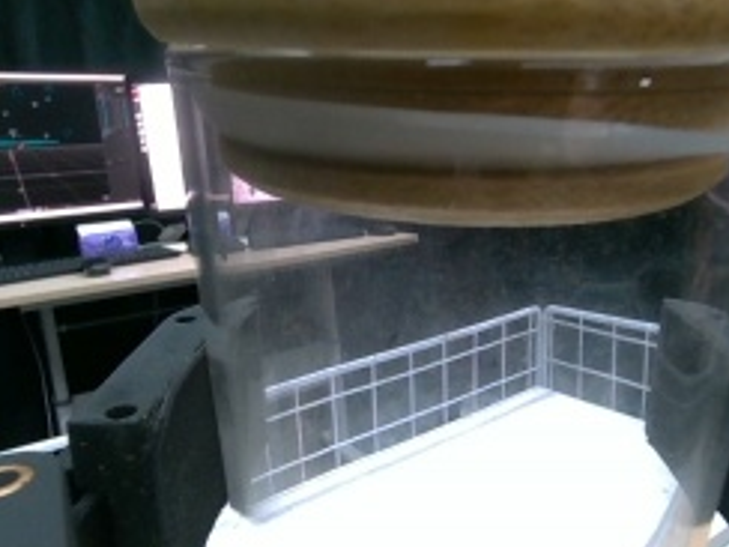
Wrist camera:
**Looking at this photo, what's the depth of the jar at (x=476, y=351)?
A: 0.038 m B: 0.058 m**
B

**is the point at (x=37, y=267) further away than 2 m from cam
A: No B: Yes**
A

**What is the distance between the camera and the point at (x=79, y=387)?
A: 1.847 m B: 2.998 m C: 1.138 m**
A

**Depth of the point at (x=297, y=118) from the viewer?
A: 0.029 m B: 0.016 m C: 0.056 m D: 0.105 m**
C

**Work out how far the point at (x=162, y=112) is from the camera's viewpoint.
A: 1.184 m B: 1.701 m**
B

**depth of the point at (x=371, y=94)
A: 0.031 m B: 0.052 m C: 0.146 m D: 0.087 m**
B

